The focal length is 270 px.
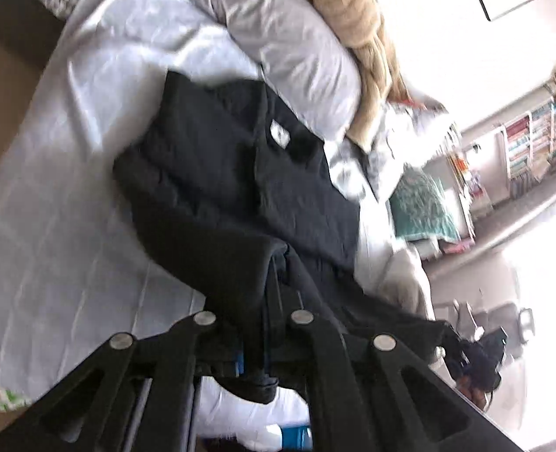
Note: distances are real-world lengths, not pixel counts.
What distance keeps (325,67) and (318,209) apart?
0.41m

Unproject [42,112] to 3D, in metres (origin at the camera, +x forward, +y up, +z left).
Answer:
(0.233, 0.145, 0.315)

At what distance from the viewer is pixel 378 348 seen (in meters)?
0.07

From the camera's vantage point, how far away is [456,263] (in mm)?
2056

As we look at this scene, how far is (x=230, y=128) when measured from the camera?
0.46 meters

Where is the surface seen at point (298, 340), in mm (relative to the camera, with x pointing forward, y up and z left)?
(80, -36, -7)

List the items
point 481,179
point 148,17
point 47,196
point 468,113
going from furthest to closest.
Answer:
point 481,179, point 468,113, point 148,17, point 47,196

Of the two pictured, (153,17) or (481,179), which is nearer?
(153,17)

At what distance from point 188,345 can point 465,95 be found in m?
1.87

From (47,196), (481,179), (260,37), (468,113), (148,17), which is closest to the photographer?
(47,196)

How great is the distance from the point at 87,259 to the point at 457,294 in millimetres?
2653

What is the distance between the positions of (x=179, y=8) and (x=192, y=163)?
42.7 cm

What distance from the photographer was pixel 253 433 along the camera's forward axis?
1.051 feet

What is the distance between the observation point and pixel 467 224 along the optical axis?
1.74 meters

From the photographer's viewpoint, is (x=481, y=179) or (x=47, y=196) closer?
(x=47, y=196)

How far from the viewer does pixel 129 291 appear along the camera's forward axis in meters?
0.27

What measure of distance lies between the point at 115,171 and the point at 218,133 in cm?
19.8

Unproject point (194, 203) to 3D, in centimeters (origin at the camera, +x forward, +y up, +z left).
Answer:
(39.2, 3.4, 12.5)

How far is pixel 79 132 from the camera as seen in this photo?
27.4cm

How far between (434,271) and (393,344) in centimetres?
253.7

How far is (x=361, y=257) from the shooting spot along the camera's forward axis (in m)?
0.73

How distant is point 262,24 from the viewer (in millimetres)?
546

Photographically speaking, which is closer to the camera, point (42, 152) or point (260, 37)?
point (42, 152)
